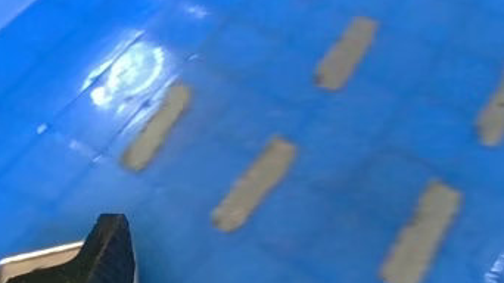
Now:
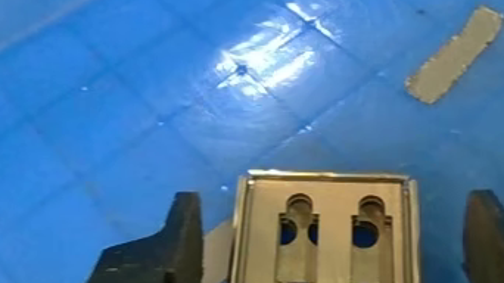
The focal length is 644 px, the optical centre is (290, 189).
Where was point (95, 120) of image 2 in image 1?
out of view
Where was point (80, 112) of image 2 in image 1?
out of view
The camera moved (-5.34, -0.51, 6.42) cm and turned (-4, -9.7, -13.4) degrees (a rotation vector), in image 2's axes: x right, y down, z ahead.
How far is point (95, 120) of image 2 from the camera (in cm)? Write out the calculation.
In image 1: out of view, so can't triangulate
Depth by eye ≈ 20.8 cm
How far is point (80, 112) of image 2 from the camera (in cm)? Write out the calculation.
In image 1: out of view, so can't triangulate
Depth by eye ≈ 21.1 cm
